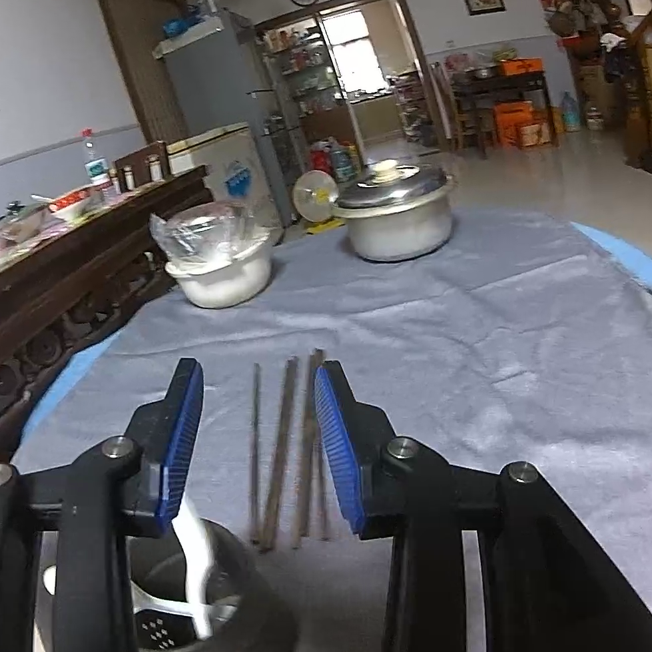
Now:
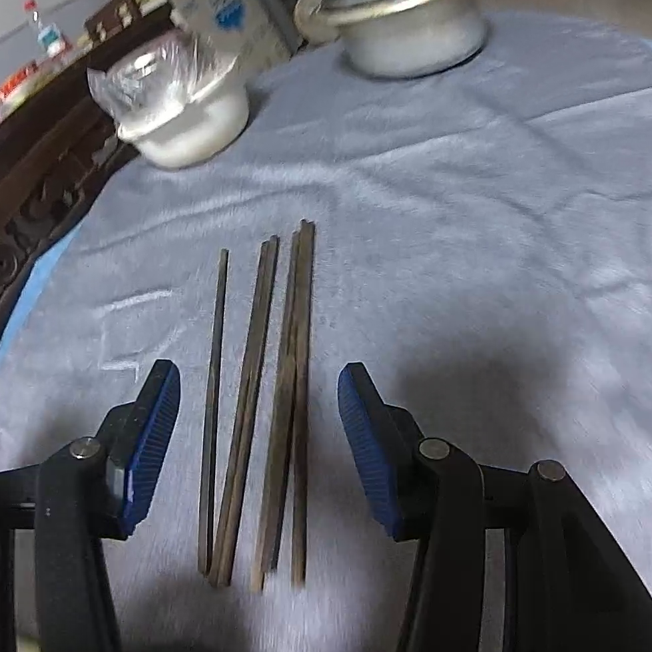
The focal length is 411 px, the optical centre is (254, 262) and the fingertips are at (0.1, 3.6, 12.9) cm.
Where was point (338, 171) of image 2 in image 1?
[340, 321]
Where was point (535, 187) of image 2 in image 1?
[469, 329]
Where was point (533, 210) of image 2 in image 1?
[466, 342]
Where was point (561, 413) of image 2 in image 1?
[477, 437]
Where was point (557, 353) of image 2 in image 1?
[473, 410]
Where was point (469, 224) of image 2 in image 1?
[425, 351]
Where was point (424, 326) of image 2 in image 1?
[393, 403]
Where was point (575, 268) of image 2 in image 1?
[489, 369]
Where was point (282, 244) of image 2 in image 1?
[301, 362]
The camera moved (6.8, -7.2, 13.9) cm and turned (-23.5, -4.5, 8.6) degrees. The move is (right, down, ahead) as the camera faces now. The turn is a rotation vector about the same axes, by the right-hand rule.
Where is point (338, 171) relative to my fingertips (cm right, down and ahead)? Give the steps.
Same point in image 1: (340, 321)
Lens distortion: too large to triangulate
Estimated depth ≈ 33.7 cm
Right of the camera ≈ 7.1 cm
Down from the camera ≈ -7.7 cm
From the fingertips = (right, down, depth) − fingertips = (7.1, -7.7, 33.7) − (0.1, 3.6, 12.9) = (7.0, -11.3, 20.8) cm
Would closing now pinch that exact spot? no
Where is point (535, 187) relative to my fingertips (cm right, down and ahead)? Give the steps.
Same point in image 1: (469, 329)
Lens distortion: too large to triangulate
Estimated depth ≈ 22.0 cm
Right of the camera ≈ 18.5 cm
Down from the camera ≈ -4.9 cm
From the fingertips = (right, down, depth) − fingertips = (18.5, -4.9, 22.0) − (0.1, 3.6, 12.9) = (18.4, -8.5, 9.1) cm
Would closing now pinch that exact spot? no
